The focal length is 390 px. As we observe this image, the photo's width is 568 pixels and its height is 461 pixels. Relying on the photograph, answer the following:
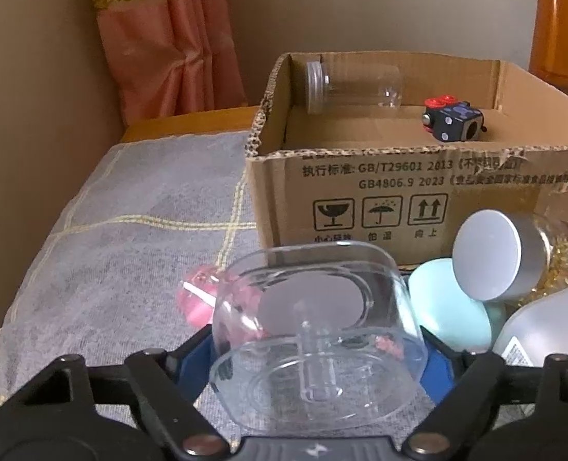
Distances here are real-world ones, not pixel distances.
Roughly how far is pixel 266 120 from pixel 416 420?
0.579ft

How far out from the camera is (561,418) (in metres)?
0.05

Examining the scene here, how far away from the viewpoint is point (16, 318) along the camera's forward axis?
199 millimetres

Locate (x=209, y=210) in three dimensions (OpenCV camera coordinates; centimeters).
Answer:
(-5.4, -1.5, 27.2)

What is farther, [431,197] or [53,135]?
[53,135]

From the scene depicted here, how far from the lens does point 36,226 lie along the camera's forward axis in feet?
1.60

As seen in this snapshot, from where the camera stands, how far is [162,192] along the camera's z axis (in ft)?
0.97

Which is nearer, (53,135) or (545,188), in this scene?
(545,188)

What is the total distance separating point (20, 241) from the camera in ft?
1.49

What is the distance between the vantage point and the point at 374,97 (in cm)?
38.2

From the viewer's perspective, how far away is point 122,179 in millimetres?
321

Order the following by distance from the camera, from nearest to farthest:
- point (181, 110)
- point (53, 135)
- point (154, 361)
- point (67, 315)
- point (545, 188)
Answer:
point (154, 361), point (545, 188), point (67, 315), point (53, 135), point (181, 110)

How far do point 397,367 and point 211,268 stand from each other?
137 millimetres

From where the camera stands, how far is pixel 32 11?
411 mm

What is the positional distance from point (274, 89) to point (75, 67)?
0.48m

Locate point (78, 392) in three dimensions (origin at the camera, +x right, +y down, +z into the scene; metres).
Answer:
(-0.047, 0.035, 0.072)

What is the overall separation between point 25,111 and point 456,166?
1.824 feet
